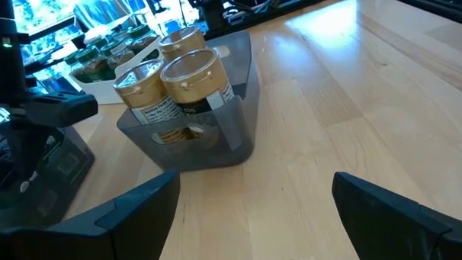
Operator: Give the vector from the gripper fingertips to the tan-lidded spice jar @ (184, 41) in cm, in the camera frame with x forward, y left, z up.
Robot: (18.5, 7.1, 13.7)
